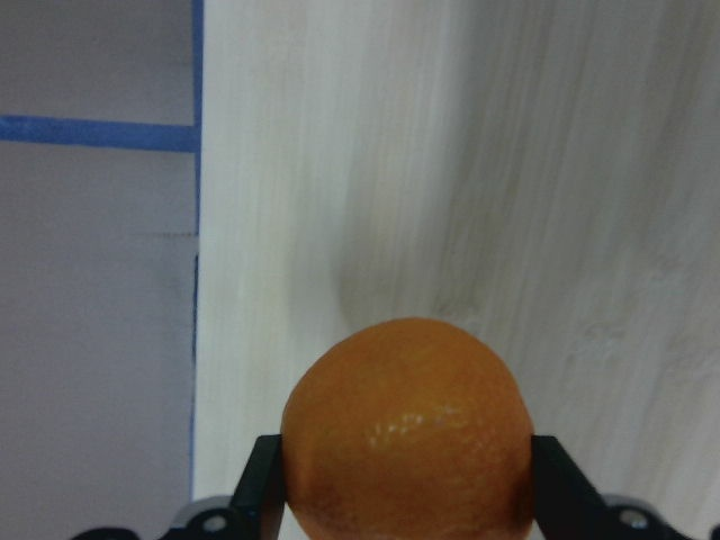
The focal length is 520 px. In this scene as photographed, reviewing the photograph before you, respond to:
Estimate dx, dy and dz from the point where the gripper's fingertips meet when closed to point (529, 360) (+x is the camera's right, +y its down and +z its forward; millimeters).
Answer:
(53, -23, 44)

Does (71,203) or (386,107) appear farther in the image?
(71,203)

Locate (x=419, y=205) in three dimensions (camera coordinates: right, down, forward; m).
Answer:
(0.020, -0.024, 0.185)

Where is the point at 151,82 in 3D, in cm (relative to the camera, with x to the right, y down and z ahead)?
(-7.6, -6.8, 18.7)

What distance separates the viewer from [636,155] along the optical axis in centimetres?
17.8

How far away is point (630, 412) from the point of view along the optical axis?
21.2cm

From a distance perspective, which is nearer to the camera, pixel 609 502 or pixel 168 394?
pixel 609 502

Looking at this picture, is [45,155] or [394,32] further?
[45,155]

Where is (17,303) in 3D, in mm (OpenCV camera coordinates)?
(-143, 13, 216)

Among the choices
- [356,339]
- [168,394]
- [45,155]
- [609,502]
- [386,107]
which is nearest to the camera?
[609,502]

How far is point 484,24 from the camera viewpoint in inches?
6.54

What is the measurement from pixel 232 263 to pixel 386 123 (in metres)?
0.076

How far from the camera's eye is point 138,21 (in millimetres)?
181

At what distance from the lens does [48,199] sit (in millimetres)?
202

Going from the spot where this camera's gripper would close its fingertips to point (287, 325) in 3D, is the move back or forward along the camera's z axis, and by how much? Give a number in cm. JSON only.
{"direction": "forward", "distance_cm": 4.2}

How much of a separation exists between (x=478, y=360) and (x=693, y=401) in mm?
125

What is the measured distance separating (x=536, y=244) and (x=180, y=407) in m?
0.164

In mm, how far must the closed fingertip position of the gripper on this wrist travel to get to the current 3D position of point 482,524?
36

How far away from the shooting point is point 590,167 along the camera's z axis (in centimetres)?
18.0

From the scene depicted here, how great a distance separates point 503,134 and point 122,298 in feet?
0.530

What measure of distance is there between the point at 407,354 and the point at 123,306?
13.4 cm

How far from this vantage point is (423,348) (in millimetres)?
143

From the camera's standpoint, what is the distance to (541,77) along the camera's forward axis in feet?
0.560

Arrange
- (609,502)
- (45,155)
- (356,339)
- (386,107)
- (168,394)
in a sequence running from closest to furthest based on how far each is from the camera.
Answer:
1. (609,502)
2. (356,339)
3. (386,107)
4. (45,155)
5. (168,394)

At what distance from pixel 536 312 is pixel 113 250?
0.548 ft

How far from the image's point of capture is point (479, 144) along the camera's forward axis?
178 millimetres

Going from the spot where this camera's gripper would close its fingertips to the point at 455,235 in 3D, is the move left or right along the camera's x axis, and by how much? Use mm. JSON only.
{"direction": "right", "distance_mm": 21}
